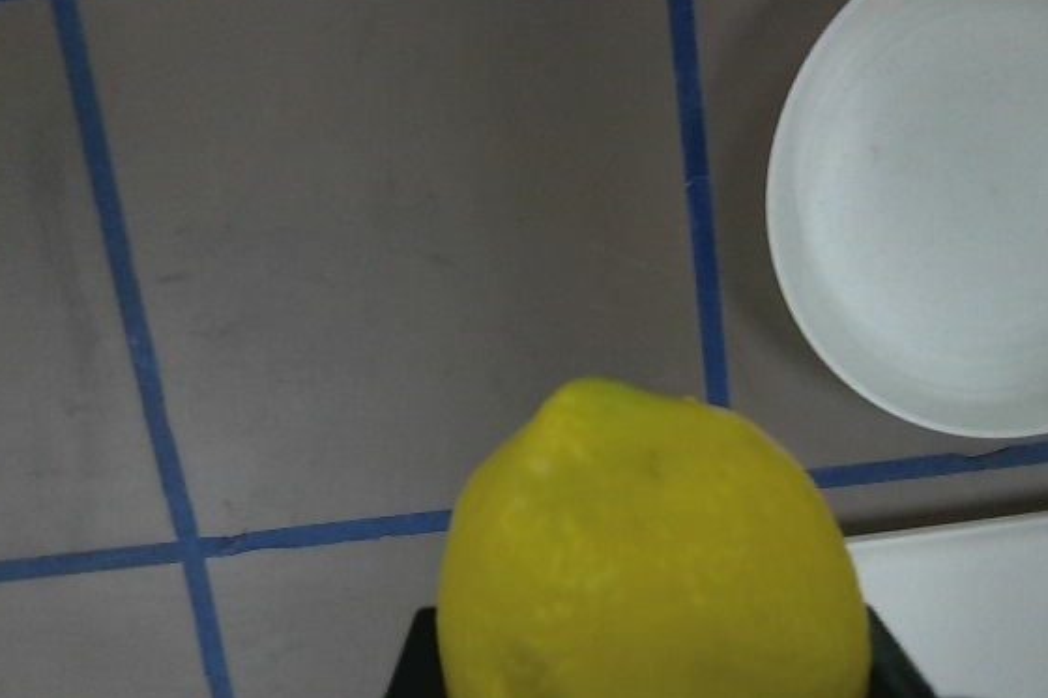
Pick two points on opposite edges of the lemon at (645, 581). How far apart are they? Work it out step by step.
True size ≈ 5.6 cm
Edge pixels: (440, 581), (856, 581)
Size in the image = 856 - 440 = 416 px
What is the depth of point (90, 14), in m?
0.33
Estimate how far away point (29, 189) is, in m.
0.35
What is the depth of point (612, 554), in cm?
10.5
